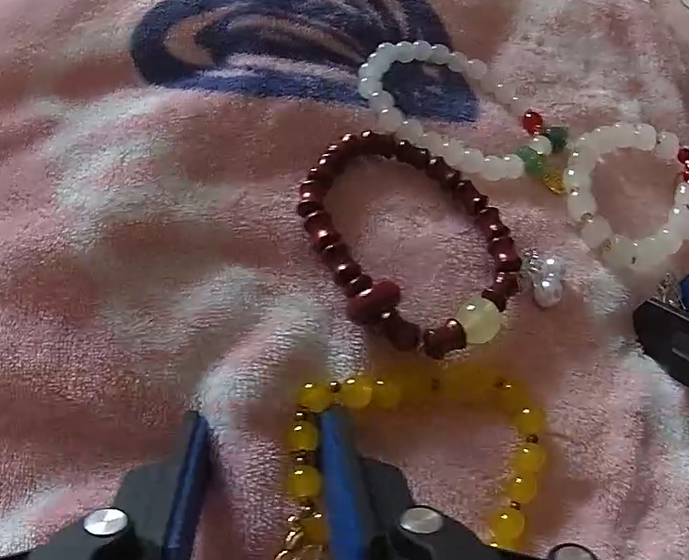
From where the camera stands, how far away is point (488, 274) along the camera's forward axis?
0.14 metres

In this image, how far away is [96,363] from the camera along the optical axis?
116mm

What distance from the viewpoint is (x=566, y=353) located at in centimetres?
13.3

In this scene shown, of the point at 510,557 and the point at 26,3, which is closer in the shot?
the point at 510,557

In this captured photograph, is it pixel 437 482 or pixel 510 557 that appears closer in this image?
pixel 510 557

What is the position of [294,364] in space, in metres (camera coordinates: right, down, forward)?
(-0.012, 0.020, 0.121)

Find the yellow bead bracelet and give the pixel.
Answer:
(523, 448)

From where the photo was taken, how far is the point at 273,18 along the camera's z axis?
6.75 inches

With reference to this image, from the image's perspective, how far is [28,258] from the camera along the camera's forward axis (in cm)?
12.3

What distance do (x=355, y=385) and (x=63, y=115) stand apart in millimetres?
130

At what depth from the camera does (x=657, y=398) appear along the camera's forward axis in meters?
0.13

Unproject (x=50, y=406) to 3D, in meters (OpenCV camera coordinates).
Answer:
(-0.072, 0.031, 0.109)

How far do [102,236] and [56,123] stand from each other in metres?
0.05

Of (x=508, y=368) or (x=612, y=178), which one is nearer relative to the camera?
(x=508, y=368)

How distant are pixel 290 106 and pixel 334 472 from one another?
0.11m

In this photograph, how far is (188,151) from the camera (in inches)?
5.65

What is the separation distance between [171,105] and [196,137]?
0.68 inches

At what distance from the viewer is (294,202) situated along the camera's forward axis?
142 millimetres
